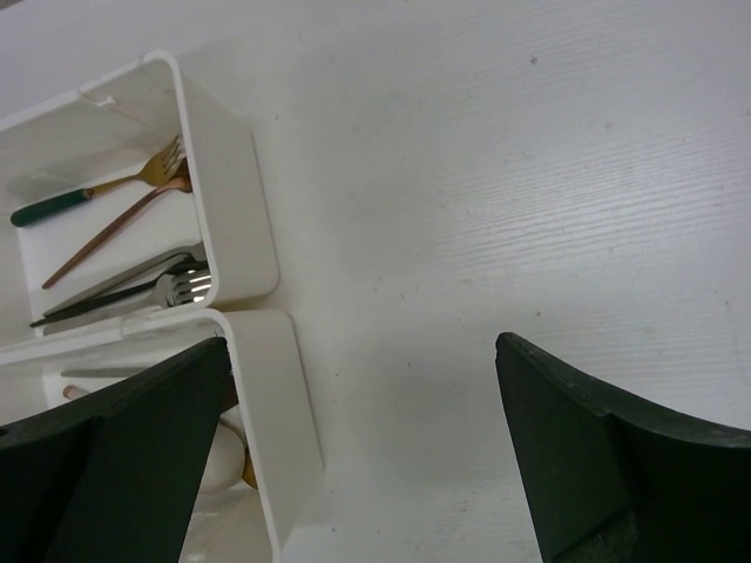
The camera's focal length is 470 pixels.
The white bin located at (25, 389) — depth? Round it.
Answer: Roughly 37 cm
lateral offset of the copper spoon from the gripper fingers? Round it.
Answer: Left: 14 cm
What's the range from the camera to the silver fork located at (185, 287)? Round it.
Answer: Roughly 34 cm
